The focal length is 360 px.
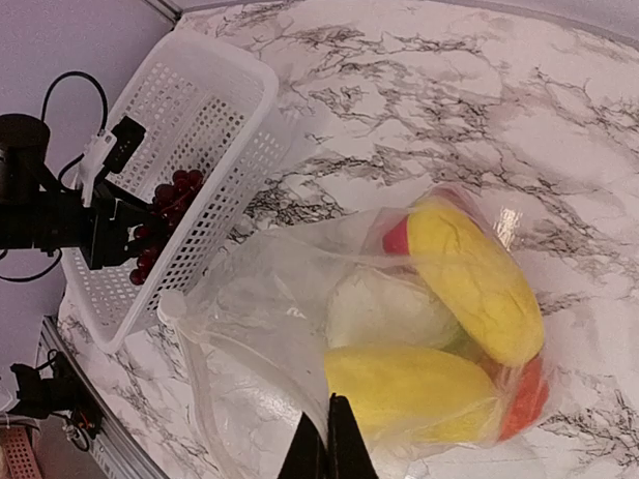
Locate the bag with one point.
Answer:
(253, 301)

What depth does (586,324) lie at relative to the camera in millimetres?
233

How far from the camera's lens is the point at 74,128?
22.36 inches

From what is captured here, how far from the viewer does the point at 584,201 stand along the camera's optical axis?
0.821ft

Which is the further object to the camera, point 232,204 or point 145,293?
point 232,204

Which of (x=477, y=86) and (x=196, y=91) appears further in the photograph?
(x=196, y=91)

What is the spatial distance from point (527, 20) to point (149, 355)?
0.630m

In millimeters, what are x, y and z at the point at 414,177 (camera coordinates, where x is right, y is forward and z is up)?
(90, 325, 58)

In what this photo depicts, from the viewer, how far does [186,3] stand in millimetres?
594

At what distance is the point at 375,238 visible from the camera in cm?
32.0

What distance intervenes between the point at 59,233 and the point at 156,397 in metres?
0.269

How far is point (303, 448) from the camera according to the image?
0.071 m

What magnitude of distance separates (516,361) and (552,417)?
12.0 centimetres

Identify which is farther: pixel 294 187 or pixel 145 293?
pixel 294 187

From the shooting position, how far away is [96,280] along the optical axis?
41.0 cm

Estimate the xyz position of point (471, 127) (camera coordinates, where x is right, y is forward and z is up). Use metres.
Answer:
(0.145, 0.307, 0.106)

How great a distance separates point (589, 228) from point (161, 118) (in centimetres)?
52.3

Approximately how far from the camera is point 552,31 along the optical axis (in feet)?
0.917
